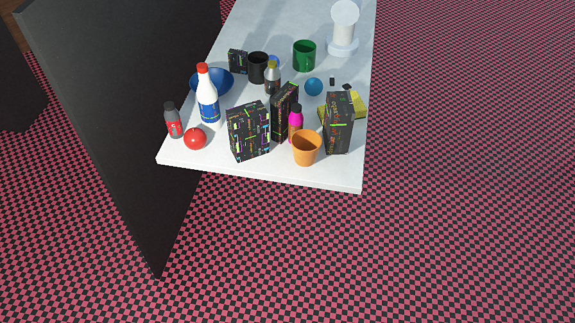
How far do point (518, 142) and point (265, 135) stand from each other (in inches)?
78.54

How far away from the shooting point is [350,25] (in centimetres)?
143.3

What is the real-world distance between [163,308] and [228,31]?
4.031ft

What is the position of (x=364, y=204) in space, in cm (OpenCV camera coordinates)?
(41.0, 22.8, 220.1)

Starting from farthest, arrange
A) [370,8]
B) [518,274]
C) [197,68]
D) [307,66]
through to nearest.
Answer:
[518,274], [370,8], [307,66], [197,68]

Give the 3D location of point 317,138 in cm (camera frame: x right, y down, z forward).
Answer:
(8.7, -6.5, 116.9)

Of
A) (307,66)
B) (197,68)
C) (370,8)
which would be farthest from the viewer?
(370,8)

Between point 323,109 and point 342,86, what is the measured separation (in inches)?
6.47

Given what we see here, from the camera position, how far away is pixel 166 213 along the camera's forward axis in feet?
6.139

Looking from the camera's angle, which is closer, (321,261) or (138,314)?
(138,314)

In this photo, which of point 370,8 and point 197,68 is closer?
point 197,68

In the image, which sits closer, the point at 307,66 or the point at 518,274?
the point at 307,66

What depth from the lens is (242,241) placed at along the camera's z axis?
6.713 feet

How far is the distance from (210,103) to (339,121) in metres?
0.373

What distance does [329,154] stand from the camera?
1218 mm

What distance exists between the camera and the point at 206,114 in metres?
1.216

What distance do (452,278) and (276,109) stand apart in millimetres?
1326

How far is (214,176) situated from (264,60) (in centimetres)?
103.6

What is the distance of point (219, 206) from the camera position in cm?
217.9

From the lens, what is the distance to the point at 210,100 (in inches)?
46.43

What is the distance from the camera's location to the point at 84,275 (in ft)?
6.298

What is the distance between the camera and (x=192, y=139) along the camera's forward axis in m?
1.179

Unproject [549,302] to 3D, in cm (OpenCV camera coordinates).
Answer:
(118.8, 64.0, 187.0)
